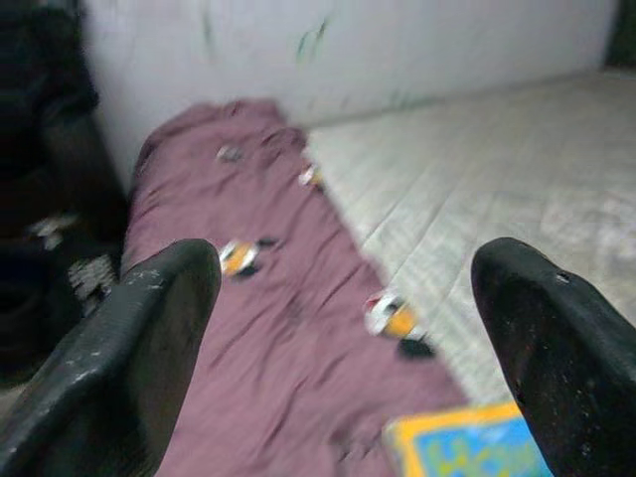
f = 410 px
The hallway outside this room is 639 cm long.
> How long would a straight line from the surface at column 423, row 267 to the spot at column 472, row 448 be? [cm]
That's roughly 32.7 cm.
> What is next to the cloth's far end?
A pale wall
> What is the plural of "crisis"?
The plural of "crisis" is "crises".
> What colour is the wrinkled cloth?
The wrinkled cloth is a dull purple or maroon.
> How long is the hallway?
639 cm
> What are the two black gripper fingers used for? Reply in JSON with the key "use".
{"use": "gripping and holding objects"}
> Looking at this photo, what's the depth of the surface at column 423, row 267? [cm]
It's roughly 67.1 cm from the lens.
